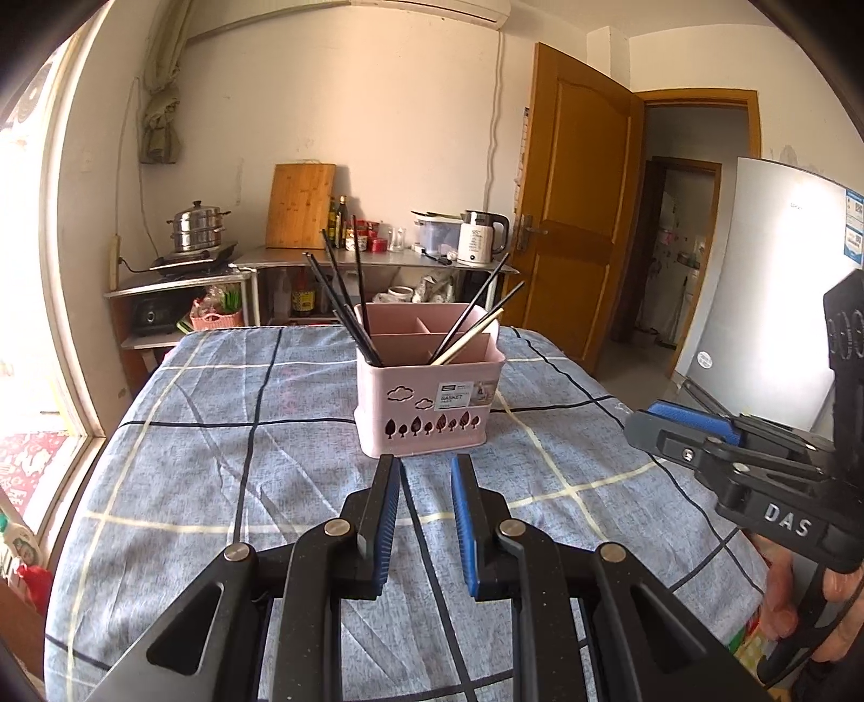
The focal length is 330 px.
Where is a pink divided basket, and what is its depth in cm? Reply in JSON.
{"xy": [415, 408], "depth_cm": 34.0}
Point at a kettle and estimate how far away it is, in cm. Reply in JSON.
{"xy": [478, 225], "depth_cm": 127.8}
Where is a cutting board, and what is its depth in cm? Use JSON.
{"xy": [301, 188], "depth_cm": 134.5}
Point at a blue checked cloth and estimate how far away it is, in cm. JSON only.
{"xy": [238, 442], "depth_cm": 33.1}
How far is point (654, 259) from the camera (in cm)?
275.8
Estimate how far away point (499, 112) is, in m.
1.387
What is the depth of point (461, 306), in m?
0.401
